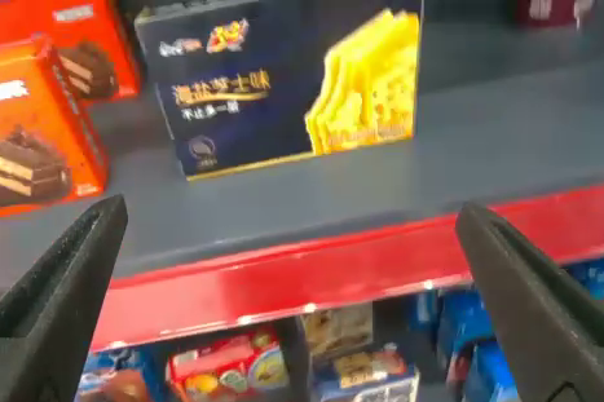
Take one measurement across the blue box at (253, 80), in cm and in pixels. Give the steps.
Physical size ≈ 15.8 cm
Edge pixels: (157, 95), (419, 55)
Apparent size = √((419 − 157)² + (95 − 55)²) = 265 px
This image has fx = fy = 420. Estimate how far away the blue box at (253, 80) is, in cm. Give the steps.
Depth = focal length × physical size ÷ apparent size = 420 × 15.8 ÷ 265 = 25.0 cm
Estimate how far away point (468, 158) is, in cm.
26.2
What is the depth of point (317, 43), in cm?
24.2
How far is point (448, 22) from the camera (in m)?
0.45
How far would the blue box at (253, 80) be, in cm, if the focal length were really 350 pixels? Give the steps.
Depth = focal length × physical size ÷ apparent size = 350 × 15.8 ÷ 265 = 20.9 cm
